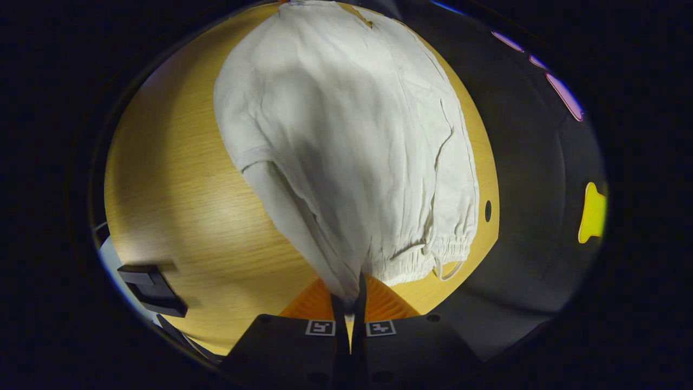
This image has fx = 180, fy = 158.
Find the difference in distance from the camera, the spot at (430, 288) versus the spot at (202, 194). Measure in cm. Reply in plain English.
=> Depth difference is 11.2 centimetres.
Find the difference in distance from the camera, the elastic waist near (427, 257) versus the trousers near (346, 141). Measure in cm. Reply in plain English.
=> Depth difference is 3.7 centimetres.
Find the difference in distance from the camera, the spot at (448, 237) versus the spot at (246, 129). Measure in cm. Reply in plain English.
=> Depth difference is 9.3 centimetres.
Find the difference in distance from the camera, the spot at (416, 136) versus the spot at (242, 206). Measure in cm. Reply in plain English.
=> Depth difference is 5.4 centimetres.
